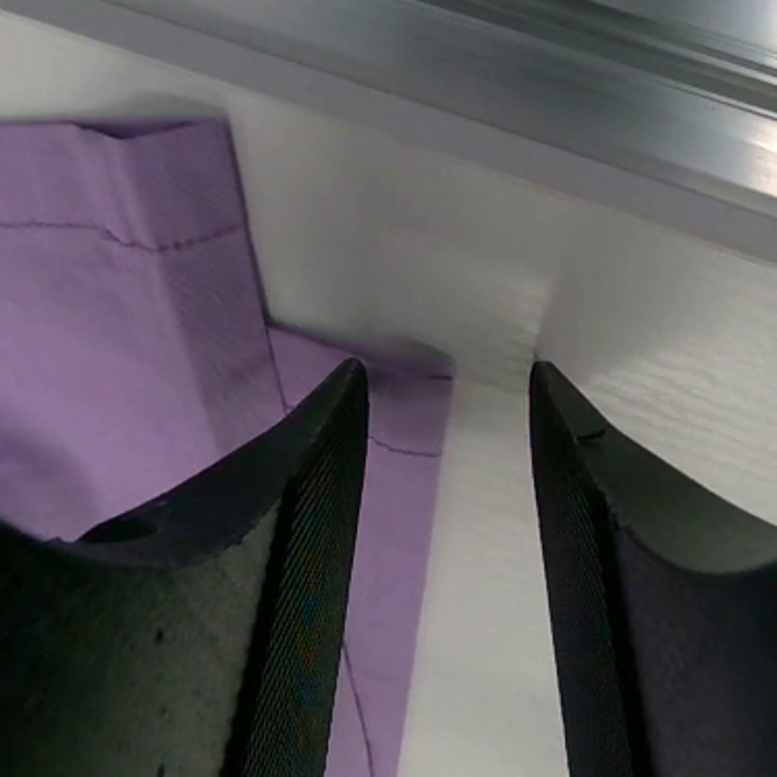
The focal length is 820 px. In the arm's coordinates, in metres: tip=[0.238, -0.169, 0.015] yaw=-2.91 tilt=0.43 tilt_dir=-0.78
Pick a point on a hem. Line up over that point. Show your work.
Hem: at (188, 233)
Going straight down, the gripper lands at: (452, 363)
Offset right in the picture ≈ -0.046 m
Offset up in the picture ≈ 0.025 m
Picture right, in the arm's axes = (cos(yaw), sin(yaw)) = (cos(-2.91), sin(-2.91)) = (-0.973, -0.230)
Picture up, in the arm's axes = (-sin(yaw), cos(yaw)) = (0.230, -0.973)
Move = offset right × picture right + offset up × picture up = -0.046 × (-0.973, -0.230) + 0.025 × (0.230, -0.973) = (0.051, -0.014) m
Target = tip + move = (0.238, -0.169) + (0.051, -0.014) = (0.289, -0.183) m
Length of the move = √(0.051² + (-0.014)²) = 0.053 m
Lined up to begin with (within 0.02 m)? 0.053 ≥ 0.02, so no
